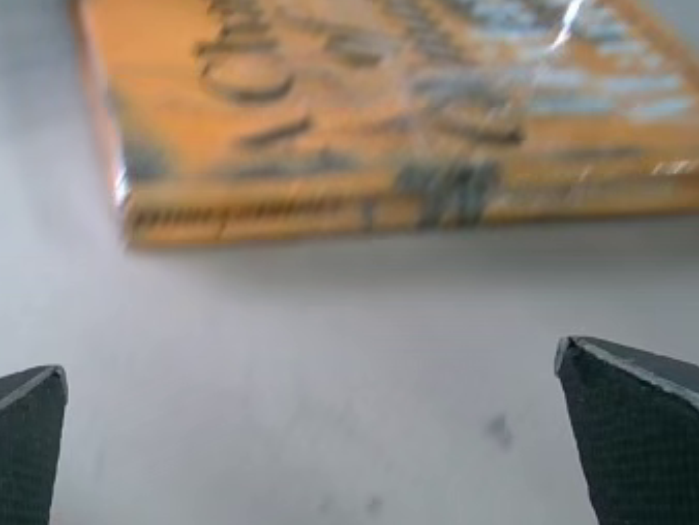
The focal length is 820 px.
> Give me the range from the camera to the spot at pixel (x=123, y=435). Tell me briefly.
15.6 cm or so.
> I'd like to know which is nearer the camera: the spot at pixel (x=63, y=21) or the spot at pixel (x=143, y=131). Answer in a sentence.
I'd say the spot at pixel (x=143, y=131).
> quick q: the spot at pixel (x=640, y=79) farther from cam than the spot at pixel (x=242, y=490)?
yes
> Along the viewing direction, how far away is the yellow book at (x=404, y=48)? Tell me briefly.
27.7 cm.
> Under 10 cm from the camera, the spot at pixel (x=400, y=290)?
no
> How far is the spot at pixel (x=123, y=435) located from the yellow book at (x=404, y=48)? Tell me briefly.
About 17.0 cm, straight-line.
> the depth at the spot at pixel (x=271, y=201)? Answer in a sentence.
I'd say 20.8 cm.
